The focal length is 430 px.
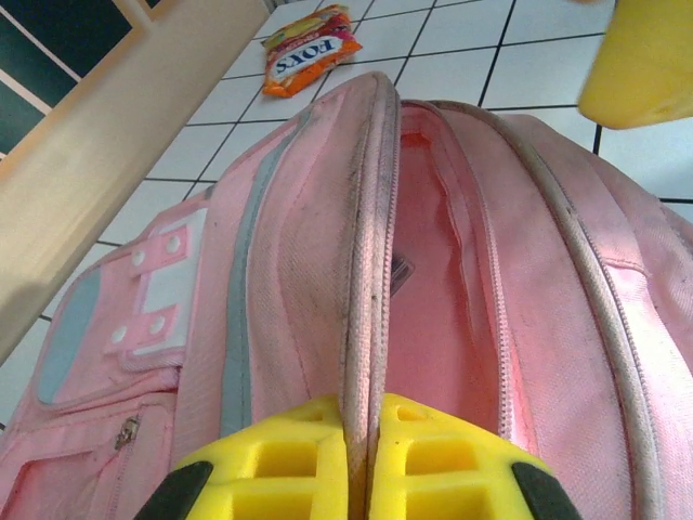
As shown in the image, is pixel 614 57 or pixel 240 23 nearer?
pixel 614 57

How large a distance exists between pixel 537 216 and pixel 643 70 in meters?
0.054

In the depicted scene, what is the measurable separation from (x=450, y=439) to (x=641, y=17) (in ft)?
0.419

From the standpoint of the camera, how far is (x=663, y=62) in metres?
0.115

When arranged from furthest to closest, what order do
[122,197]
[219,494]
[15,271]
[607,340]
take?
[122,197]
[15,271]
[607,340]
[219,494]

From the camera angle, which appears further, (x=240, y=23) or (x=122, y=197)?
(x=240, y=23)

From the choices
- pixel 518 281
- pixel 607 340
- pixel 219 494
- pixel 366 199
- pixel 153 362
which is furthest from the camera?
pixel 153 362

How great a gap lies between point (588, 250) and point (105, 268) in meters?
0.317

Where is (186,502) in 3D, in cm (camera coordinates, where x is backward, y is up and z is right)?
(-5.5, -3.1, -2.1)

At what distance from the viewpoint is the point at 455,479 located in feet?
0.199

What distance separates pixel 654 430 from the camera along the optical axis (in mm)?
110

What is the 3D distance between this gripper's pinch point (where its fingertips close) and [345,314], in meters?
0.025

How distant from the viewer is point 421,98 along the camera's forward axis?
43.4cm

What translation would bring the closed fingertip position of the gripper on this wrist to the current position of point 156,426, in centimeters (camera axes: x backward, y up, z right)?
(-12.2, -4.9, -9.7)

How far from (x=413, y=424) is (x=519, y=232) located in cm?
10.1

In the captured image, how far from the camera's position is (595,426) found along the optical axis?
0.370 feet

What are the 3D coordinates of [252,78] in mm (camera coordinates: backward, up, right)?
(-598, 258, -129)

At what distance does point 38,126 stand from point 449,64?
455 mm

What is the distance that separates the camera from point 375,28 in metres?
0.553

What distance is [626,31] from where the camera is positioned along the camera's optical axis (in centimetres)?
12.2

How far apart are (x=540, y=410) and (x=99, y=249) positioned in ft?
1.652

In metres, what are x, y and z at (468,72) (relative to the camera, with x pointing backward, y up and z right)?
(-0.431, 0.193, 0.125)

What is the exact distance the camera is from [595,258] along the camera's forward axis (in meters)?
0.137

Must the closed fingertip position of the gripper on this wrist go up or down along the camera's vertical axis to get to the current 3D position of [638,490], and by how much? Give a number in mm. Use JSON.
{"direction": "down", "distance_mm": 21}

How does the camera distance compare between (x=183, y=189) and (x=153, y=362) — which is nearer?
(x=153, y=362)

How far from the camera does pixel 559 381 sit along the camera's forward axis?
122 mm

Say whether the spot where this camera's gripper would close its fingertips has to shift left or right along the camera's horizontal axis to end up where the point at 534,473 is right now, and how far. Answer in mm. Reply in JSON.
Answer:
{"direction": "right", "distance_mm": 26}
